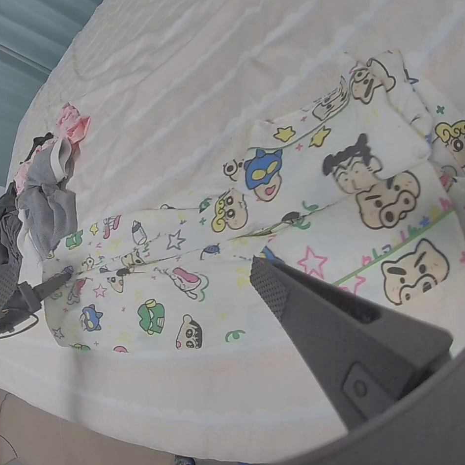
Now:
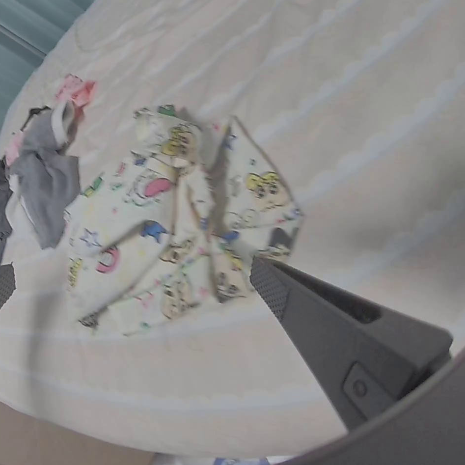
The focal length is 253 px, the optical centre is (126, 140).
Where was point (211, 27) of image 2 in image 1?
[183, 79]
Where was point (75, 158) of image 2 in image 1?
[73, 194]
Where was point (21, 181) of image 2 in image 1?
[28, 215]
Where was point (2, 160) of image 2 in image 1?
[13, 184]
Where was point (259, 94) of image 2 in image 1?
[215, 164]
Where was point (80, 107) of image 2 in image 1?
[75, 143]
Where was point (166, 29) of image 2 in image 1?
[146, 72]
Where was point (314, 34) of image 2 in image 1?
[270, 103]
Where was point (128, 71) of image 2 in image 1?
[114, 114]
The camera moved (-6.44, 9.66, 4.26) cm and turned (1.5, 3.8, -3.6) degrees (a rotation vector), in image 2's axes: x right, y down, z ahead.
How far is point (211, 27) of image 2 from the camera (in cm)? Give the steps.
Same point in image 1: (183, 79)
Lens distortion: too large to triangulate
Estimated depth ≈ 37.9 cm
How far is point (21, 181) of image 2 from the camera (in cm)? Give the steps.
Same point in image 1: (28, 215)
Lens distortion: too large to triangulate
Estimated depth ≈ 52.9 cm
